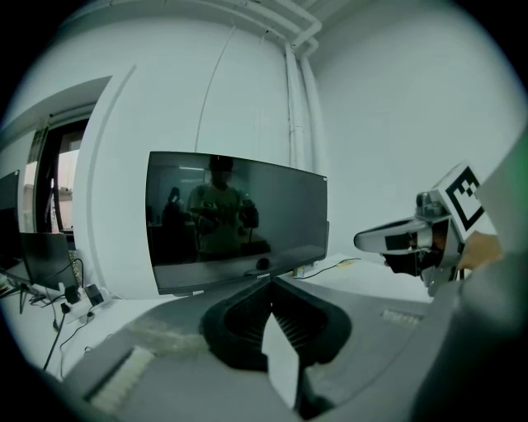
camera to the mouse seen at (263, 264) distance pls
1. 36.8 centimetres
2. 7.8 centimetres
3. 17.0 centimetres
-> 1.
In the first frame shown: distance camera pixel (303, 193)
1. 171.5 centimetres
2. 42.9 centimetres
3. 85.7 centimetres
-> 2.
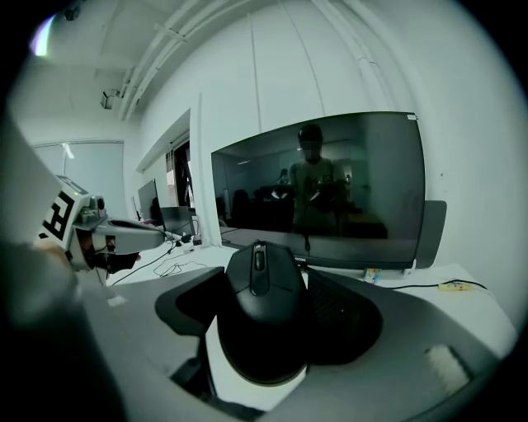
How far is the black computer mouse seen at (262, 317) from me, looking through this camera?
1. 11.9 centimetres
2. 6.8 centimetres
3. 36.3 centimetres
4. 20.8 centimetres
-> 2.
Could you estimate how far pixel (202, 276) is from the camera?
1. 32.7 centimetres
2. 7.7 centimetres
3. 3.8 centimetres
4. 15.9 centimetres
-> 2.
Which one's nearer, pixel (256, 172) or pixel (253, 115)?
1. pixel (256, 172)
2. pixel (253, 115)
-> 1.
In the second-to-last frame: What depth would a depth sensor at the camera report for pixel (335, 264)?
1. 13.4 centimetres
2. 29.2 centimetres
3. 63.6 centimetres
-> 3.
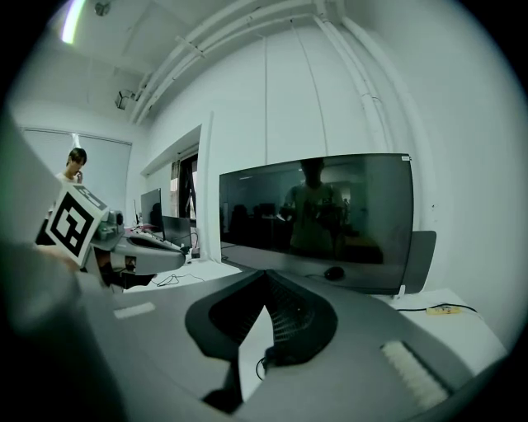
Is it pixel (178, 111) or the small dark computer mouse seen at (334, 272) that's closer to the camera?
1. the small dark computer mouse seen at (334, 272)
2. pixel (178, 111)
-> 1.
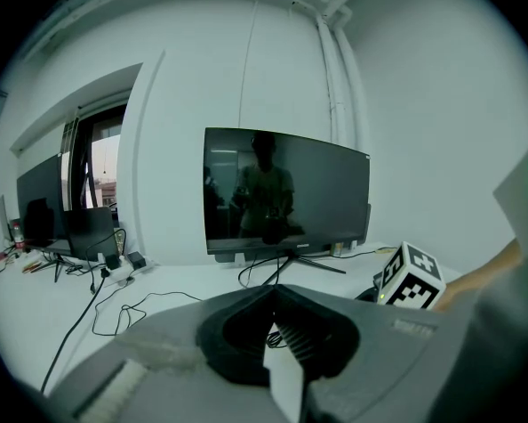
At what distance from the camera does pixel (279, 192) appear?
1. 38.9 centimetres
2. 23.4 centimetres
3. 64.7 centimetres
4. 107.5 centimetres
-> 1.
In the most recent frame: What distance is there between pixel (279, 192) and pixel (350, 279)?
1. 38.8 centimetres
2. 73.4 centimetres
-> 1.
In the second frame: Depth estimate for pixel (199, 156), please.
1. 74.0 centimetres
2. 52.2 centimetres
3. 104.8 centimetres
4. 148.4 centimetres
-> 1.
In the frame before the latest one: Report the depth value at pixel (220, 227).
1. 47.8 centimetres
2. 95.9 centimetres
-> 1.
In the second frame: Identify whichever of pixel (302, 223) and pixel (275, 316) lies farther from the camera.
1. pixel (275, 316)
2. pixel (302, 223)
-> 2.
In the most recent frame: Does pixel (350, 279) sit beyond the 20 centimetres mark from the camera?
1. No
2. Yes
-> 2.
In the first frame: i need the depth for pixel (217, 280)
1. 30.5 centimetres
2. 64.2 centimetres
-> 1.
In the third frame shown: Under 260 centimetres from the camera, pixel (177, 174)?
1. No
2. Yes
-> 2.
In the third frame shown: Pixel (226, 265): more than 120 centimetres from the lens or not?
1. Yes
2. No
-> 2.
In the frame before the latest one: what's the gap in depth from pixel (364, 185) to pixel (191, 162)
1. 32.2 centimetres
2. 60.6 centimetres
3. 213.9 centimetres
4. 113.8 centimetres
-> 4.
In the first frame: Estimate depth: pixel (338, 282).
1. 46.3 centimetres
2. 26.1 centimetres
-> 1.
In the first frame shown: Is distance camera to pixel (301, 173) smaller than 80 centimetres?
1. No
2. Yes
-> 2.
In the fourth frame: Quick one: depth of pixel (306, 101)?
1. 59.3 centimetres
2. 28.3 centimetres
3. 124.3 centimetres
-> 1.
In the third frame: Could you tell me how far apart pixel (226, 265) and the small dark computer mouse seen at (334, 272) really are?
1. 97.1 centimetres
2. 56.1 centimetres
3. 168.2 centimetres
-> 2.
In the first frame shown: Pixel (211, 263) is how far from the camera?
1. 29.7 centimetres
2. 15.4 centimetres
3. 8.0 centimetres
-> 1.
